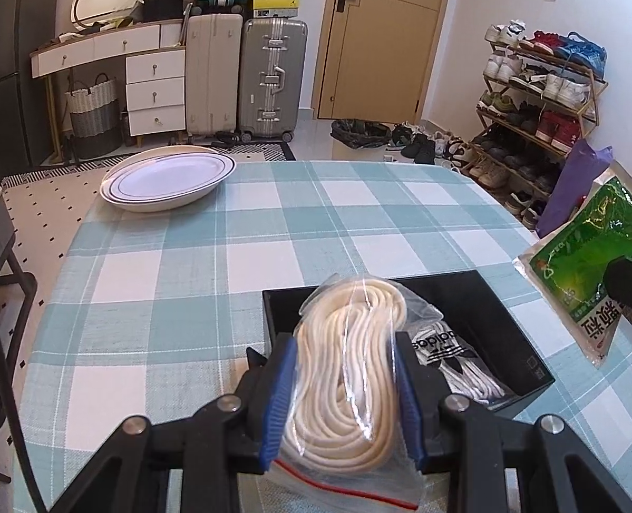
> Less than 0.04 metres between the lens and the spot at pixel [396, 358]?
no
> I'd like the distance from the camera to the spot at pixel [526, 165]. Tell me briefly.
Maybe 1.347 metres.
> From the camera's point of view, how much farther is the spot at pixel [557, 190] than the spot at pixel [189, 198]? Tell me briefly.
About 0.712 metres further away.
> Camera-wise, the spot at pixel [288, 343] or the spot at pixel [357, 210], which is closer? Tell me briefly.
The spot at pixel [288, 343], I think.
> Report the depth value at the spot at pixel [487, 209]. Tell me briefly.
About 0.514 metres from the camera.
> Estimate how far the spot at pixel [396, 358] lies from the spot at pixel [288, 343] in the physical scene. Tell me briefly.
~0.038 metres
